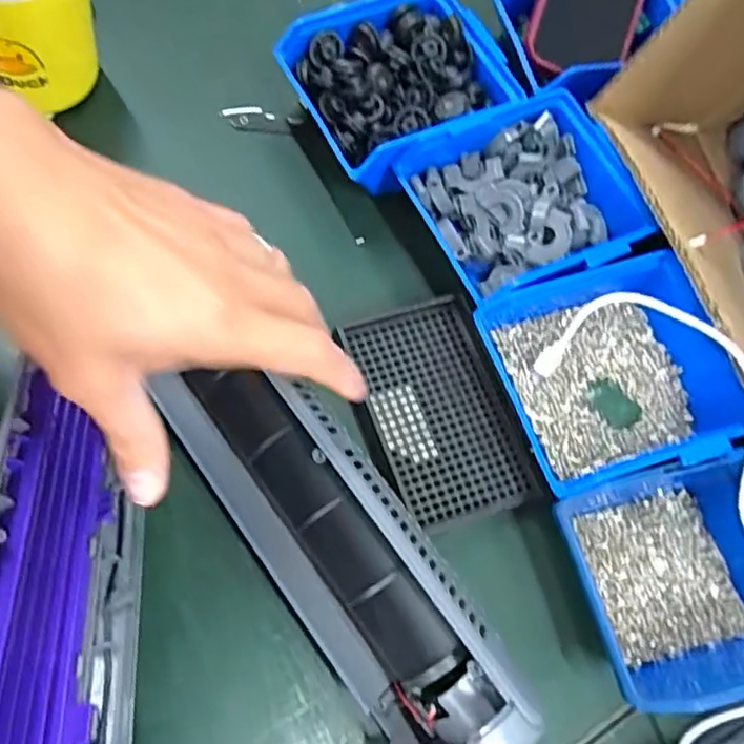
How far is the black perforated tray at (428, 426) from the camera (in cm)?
39.0
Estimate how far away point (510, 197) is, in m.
0.395
